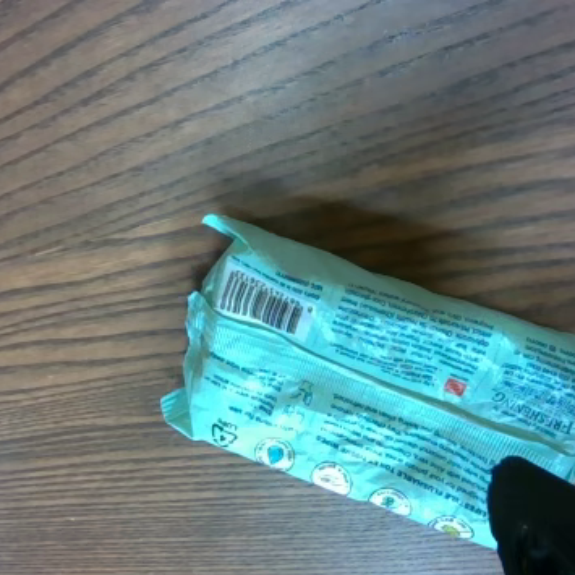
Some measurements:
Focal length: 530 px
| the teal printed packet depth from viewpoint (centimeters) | 14.5 |
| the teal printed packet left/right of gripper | right |
